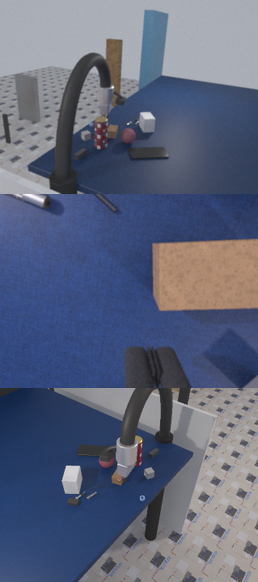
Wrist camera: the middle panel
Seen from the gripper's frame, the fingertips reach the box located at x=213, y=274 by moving 3.8cm right, 4.6cm up and 1.0cm forward.
